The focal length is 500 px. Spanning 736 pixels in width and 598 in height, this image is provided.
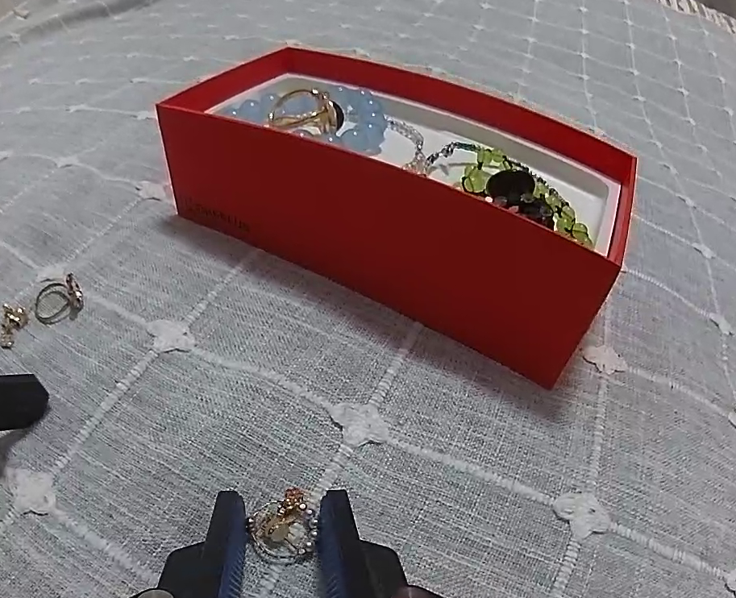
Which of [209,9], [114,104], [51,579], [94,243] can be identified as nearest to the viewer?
[51,579]

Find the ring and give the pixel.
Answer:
[57, 301]

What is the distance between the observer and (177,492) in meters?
0.12

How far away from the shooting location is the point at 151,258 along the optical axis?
192mm

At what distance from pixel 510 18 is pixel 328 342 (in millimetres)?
639

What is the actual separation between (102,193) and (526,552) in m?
0.24

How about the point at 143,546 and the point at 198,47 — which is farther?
the point at 198,47

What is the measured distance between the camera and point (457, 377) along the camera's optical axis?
164 millimetres

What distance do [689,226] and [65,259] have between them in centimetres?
36.3

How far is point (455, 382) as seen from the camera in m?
0.16

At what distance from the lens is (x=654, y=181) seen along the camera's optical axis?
32.3 cm

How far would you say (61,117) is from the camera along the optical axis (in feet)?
1.00

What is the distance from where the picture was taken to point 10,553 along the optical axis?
96mm

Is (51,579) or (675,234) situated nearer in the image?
(51,579)

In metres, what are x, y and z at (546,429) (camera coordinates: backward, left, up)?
(-0.152, -0.060, -0.040)

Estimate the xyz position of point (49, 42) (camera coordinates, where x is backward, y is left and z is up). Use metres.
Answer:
(-0.504, 0.398, 0.372)

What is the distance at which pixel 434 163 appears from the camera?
19.6cm

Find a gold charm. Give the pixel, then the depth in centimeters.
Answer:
(284,528), 11.8 centimeters

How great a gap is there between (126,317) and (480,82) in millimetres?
365
